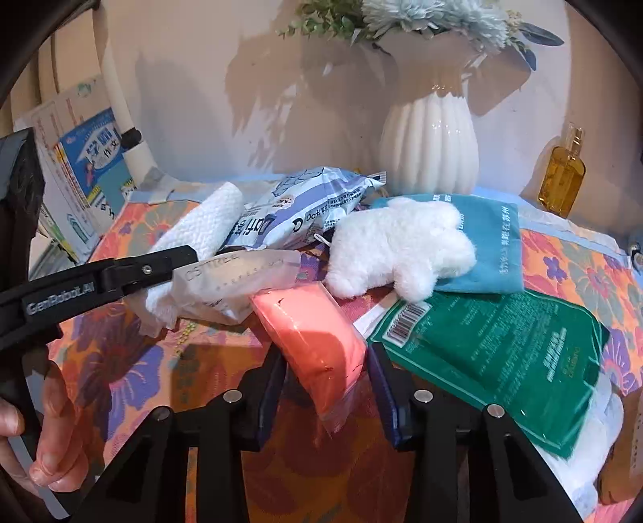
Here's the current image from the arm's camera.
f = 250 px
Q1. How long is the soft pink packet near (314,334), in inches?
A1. 2.5

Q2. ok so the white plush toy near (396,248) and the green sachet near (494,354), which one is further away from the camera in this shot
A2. white plush toy

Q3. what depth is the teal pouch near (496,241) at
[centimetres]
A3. 13.2

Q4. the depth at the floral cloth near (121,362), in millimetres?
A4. 143

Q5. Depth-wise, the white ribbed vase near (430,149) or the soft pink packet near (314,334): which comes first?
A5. soft pink packet

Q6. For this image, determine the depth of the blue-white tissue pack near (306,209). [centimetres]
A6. 15.0

